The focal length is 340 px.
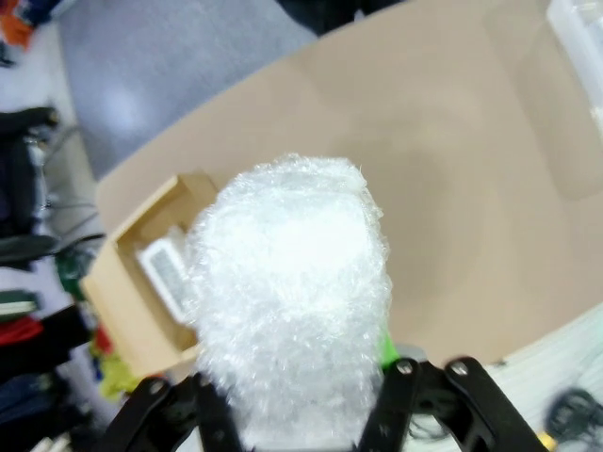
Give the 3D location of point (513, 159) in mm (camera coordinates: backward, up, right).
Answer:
(-440, 108, 312)

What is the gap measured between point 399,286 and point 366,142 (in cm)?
22.2

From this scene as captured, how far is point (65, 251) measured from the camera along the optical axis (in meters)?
1.539

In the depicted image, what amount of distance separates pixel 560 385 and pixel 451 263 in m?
0.499

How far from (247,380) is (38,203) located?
72.79 inches

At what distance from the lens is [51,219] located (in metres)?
1.750

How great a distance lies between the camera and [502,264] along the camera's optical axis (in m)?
0.465

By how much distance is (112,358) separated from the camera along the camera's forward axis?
4.712ft

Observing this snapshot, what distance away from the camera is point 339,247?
0.313 ft

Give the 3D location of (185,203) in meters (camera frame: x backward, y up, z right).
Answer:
(-0.560, 0.047, -0.204)

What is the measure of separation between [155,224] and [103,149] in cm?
143.0

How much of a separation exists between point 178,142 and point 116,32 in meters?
1.662

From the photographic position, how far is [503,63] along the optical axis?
0.419m

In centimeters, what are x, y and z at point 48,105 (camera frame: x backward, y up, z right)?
(-170.6, 83.3, -169.6)

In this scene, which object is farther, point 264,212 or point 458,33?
point 458,33

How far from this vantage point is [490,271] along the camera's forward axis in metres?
0.471

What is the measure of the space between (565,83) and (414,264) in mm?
397

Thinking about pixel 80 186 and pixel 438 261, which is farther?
pixel 80 186

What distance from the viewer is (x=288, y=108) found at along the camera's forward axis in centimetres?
50.1

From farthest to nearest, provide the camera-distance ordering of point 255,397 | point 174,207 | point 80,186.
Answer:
1. point 80,186
2. point 174,207
3. point 255,397

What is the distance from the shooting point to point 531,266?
0.454 m

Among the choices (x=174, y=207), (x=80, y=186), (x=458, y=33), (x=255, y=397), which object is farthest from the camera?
(x=80, y=186)

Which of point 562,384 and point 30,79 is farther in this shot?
point 30,79
